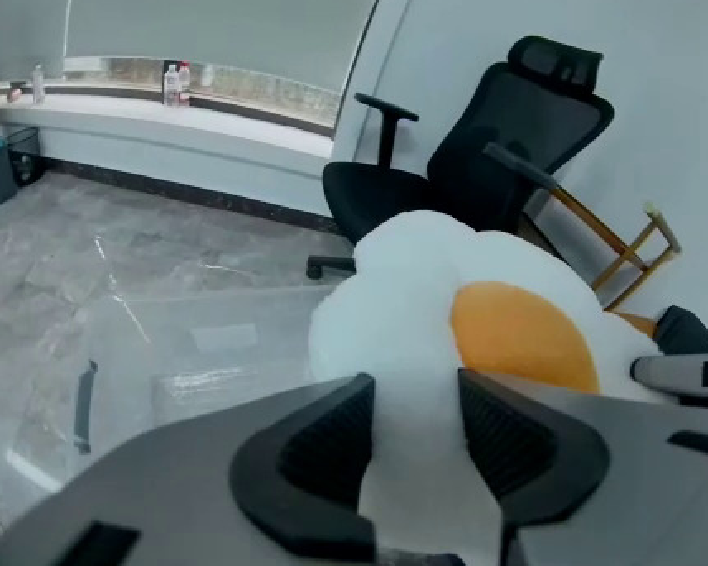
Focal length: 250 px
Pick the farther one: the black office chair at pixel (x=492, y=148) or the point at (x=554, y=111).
the point at (x=554, y=111)
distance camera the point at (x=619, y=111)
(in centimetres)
51.0 centimeters
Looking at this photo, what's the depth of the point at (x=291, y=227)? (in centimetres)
118.0 centimeters
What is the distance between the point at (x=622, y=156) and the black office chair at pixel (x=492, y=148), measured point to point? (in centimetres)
85.6 centimeters
